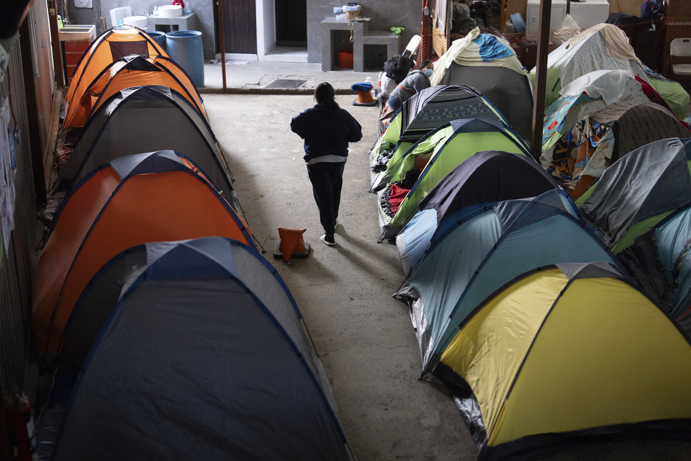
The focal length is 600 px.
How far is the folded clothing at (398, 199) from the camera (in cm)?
670.3
